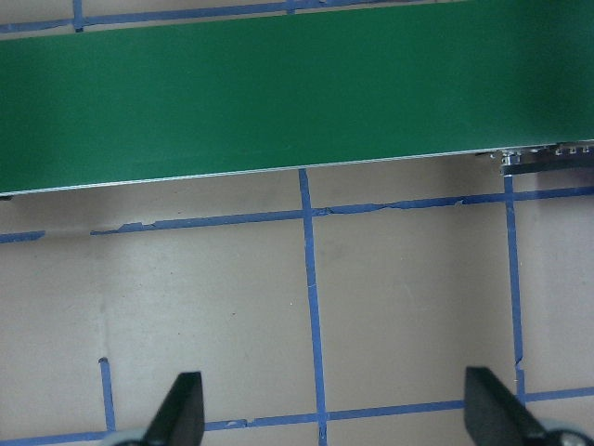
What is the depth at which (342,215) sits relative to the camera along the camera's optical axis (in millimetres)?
504

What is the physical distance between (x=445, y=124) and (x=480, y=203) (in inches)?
4.97

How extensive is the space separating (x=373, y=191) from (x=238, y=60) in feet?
0.680

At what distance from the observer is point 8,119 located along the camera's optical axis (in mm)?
423

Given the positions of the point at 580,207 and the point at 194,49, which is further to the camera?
the point at 580,207

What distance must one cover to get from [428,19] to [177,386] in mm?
419

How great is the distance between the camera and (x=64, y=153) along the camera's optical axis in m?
0.425

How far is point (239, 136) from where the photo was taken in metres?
0.427

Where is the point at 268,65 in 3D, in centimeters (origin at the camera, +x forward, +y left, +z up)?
(42.7, 3.0, 15.6)

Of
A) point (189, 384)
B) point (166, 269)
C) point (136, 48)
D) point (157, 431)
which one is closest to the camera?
point (157, 431)

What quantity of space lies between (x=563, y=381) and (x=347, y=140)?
1.298ft

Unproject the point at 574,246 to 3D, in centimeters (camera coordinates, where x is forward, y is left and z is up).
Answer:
(51.2, -32.7, -2.8)

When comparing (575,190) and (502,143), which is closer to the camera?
(502,143)

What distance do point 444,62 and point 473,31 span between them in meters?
0.043

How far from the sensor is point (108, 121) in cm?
42.6

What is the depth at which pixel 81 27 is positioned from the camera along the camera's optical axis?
492 millimetres

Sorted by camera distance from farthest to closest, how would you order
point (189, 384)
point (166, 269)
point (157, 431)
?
1. point (166, 269)
2. point (189, 384)
3. point (157, 431)

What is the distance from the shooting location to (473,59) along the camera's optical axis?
0.428 meters

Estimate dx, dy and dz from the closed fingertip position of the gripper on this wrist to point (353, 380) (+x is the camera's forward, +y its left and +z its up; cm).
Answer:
(35.3, -5.3, -12.9)

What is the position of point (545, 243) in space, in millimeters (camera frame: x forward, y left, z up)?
(511, -292, -25)

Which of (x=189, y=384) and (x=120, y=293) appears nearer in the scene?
(x=189, y=384)

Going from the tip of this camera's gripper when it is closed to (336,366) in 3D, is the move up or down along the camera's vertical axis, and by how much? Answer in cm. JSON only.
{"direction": "down", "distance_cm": 11.2}

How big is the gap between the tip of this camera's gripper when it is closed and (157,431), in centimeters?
6.9

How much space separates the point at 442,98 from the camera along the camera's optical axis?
16.83 inches

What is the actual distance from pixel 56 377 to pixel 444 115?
523mm

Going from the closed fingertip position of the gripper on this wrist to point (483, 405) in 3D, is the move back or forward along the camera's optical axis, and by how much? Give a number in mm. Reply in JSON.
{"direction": "back", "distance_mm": 30}

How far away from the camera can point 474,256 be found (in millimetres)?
510
